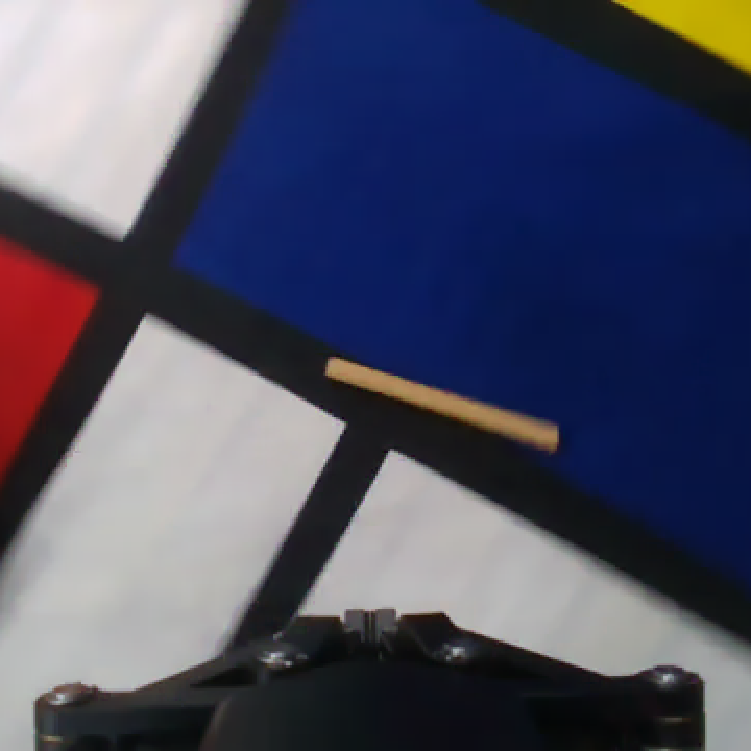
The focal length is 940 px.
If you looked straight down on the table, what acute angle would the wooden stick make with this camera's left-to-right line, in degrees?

19 degrees.

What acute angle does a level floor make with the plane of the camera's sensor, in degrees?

1 degree.

